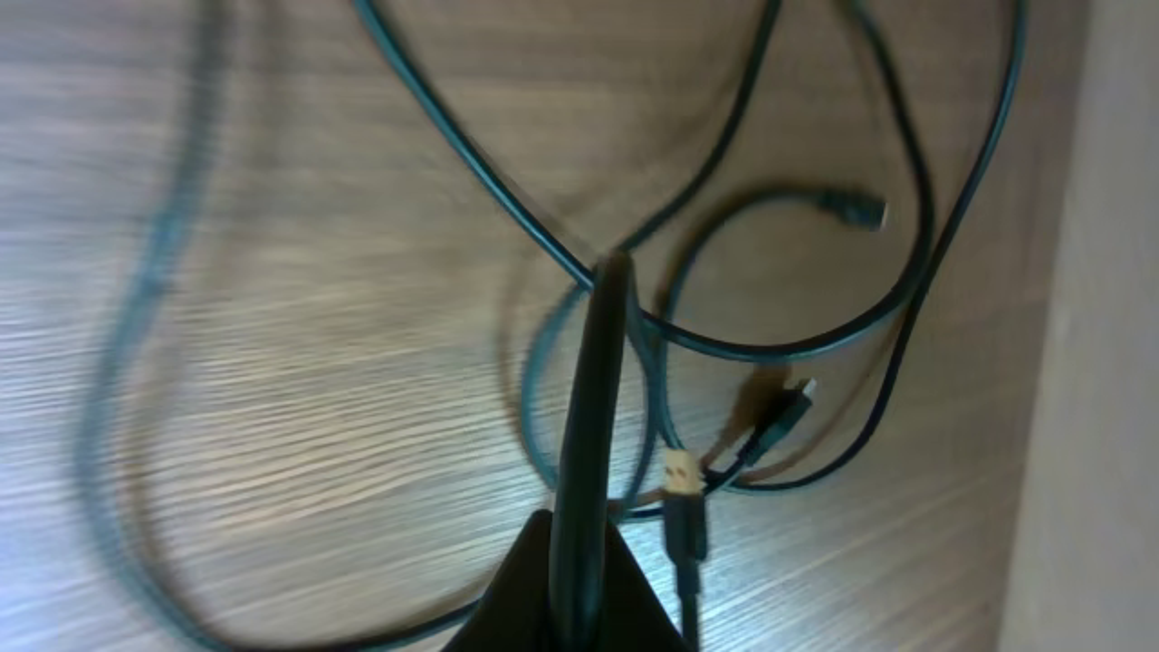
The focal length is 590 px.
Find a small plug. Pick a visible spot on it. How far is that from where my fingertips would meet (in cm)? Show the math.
Where the fingertips would meet: pixel (572, 540), depth: about 9.5 cm
Small plug: pixel (790, 404), depth: about 27.6 cm
Forward = object depth - fingertip depth = 27.6 - 9.5 = 18.1 cm
Right of the fingertips: about 10.2 cm
Down from the fingertips: about 0.3 cm
Total distance = sqrt(forward^2 + right^2 + down^2) = sqrt(18.1^2 + 10.2^2 + 0.3^2) = 20.8 cm
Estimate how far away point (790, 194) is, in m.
0.266
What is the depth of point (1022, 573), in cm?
40.9
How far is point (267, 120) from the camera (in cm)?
17.3
